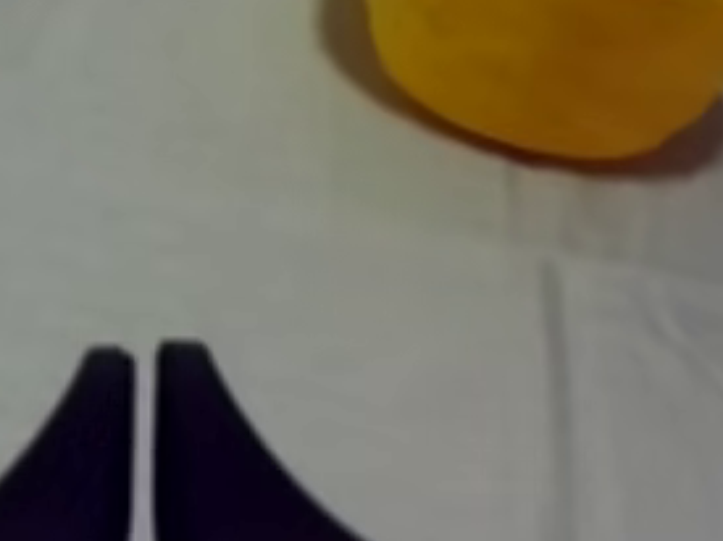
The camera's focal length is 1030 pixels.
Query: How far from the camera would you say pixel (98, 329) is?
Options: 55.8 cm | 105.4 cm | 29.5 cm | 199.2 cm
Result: 29.5 cm
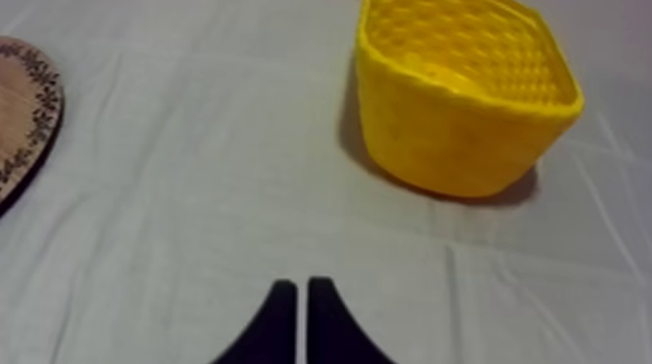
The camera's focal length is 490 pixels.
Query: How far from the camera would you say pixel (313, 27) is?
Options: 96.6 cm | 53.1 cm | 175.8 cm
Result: 53.1 cm
